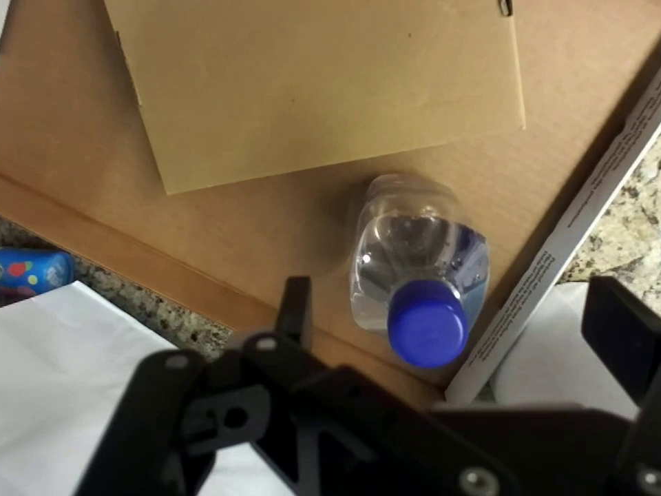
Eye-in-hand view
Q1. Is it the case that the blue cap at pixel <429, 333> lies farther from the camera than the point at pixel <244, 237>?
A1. no

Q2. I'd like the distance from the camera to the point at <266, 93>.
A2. 11.9 inches

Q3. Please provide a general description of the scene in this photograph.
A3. The photograph looks down on a brown cardboard surface holding a clear bottle with a blue cap and a tan cardboard piece. Black gripper parts occupy the lower portion of the view. Around the cardboard are a speckled stone-like surface, white sheet-like items and a colourful blue object at the left.

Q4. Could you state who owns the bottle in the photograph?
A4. The photograph does not show who owns the bottle, so I cannot tell.

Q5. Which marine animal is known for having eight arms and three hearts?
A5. The octopus.

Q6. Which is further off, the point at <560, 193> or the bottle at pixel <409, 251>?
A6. the point at <560, 193>

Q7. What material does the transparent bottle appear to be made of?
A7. It appears to be made of clear plastic.

